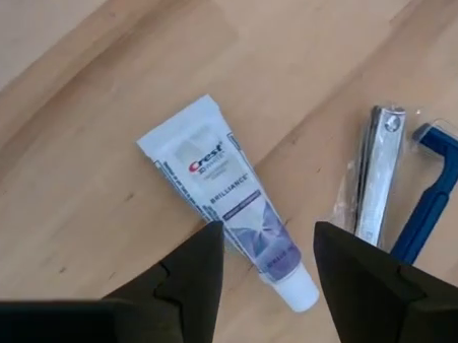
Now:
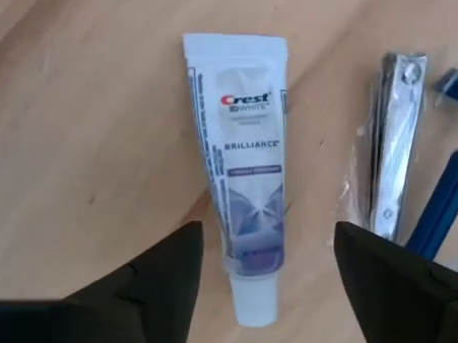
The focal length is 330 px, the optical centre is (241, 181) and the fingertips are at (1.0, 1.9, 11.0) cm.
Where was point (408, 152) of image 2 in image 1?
[388, 185]
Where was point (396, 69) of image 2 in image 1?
[380, 119]
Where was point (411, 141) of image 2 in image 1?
[391, 177]
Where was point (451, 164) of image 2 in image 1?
[423, 198]
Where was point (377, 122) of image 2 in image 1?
[364, 159]
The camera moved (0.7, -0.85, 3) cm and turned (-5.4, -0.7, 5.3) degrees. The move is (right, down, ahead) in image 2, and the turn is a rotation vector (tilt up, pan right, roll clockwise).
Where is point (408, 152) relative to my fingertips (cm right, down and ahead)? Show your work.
In image 1: (388, 185)
Lens distortion: small, but the parallax is too slight for a reliable depth
Depth by eye ≈ 12.8 cm
Right of the camera = (x - centre x) * depth / focal length = (408 - 241) * 12.8 / 330 = 6.5 cm
Down from the camera = (y - centre y) * depth / focal length = (152 - 181) * 12.8 / 330 = -1.1 cm
From the fingertips = (right, down, depth) - fingertips = (6.5, -1.1, 12.8) - (1.0, 1.9, 11.0) = (5.5, -3.0, 1.8) cm
Would closing now pinch that exact spot? no
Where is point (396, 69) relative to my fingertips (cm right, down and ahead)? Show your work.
In image 1: (380, 119)
Lens distortion: small
Without the rotation = (380, 119) rotated by (5.4, 0.7, -5.3) degrees = (380, 72)
Parallax in x = 380 - 396 = -16 px
Pixels from centre = 380 - 241 = 139 px
Depth = (focal length * move right - pixels from centre * move ahead) / parallax = (330 * 0.7 - 139 * 3) / (-16) = (231 - 417) / (-16) = -186 / (-16) = 11.6 cm
Right of the camera = (x - centre x) * depth / focal length = (396 - 241) * 11.6 / 330 = 5.4 cm
Down from the camera = (y - centre y) * depth / focal length = (69 - 181) * 11.6 / 330 = -3.9 cm
From the fingertips = (right, down, depth) - fingertips = (5.4, -3.9, 11.6) - (1.0, 1.9, 11.0) = (4.4, -5.8, 0.6) cm
Would closing now pinch that exact spot? no
